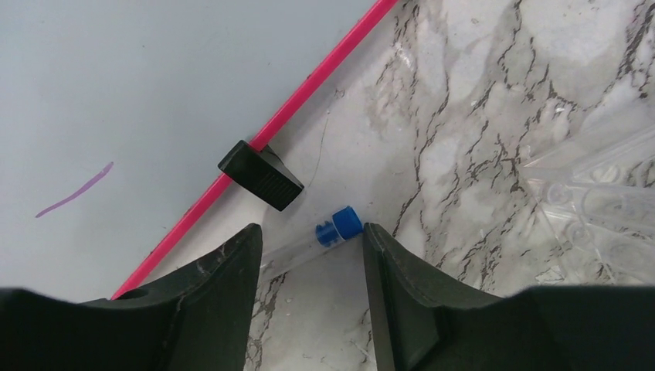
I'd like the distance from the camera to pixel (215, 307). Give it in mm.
81
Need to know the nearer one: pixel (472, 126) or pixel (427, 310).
pixel (427, 310)
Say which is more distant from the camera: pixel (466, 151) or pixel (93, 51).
pixel (466, 151)
